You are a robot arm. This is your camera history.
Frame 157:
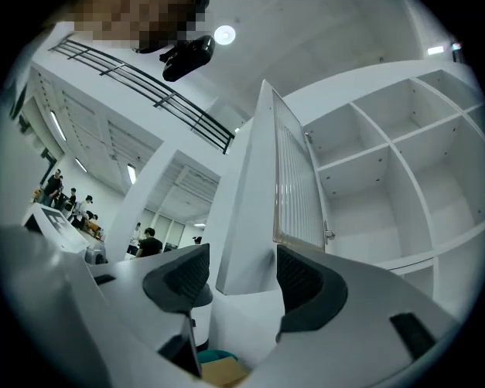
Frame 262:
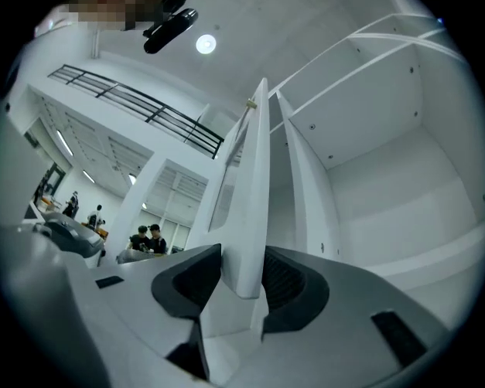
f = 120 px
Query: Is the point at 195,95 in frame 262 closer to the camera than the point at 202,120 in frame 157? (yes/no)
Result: No.
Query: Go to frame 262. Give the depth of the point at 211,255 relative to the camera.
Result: 0.08 m.
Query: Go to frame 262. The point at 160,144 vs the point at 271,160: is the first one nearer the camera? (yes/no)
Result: No.
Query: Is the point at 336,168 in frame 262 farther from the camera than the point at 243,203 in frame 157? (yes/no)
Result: Yes.
